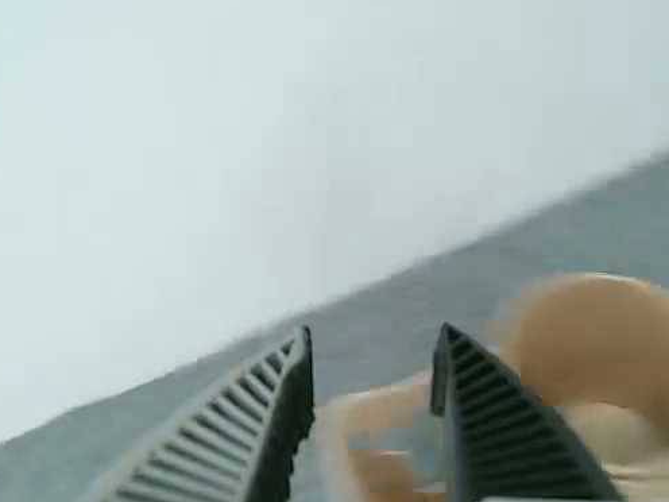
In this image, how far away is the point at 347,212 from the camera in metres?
0.48

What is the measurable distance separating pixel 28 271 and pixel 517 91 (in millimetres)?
383

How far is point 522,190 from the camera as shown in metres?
0.51

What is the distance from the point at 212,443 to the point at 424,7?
1.234 feet

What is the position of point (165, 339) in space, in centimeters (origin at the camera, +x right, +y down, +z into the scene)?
(-13.3, 6.9, 49.0)

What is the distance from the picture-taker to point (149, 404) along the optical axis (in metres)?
0.42

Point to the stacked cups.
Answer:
(611, 356)

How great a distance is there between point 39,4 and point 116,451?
0.890ft

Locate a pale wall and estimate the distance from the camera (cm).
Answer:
(275, 84), 40.9 cm

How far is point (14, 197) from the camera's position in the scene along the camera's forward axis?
41.0 centimetres

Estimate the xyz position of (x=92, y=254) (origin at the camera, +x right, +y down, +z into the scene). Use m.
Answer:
(-0.176, 0.002, 0.454)

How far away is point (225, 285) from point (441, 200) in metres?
0.19

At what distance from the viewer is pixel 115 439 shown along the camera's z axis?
0.41 m

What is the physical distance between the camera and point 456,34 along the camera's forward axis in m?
0.42

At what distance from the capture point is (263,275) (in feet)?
1.60

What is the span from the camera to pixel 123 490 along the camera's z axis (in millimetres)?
84
